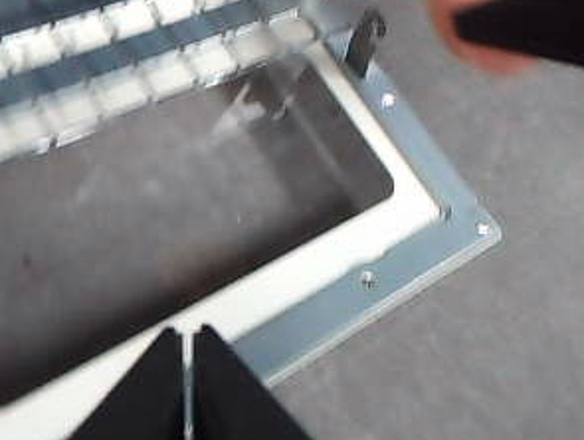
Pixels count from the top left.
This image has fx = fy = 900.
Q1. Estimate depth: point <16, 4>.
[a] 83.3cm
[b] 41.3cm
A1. [b]

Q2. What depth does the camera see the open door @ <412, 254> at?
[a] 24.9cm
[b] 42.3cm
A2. [b]

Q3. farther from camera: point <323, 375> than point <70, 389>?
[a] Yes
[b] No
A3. [a]

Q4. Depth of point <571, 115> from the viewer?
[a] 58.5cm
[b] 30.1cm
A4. [a]

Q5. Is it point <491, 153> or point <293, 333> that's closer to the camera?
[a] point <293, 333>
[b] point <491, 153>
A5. [a]

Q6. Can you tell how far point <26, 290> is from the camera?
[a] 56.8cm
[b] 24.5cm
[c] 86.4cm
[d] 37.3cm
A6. [d]

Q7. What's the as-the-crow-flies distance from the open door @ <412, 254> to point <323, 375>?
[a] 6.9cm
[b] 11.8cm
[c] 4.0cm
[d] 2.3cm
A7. [a]

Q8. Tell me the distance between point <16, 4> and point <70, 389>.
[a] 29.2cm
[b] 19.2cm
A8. [b]

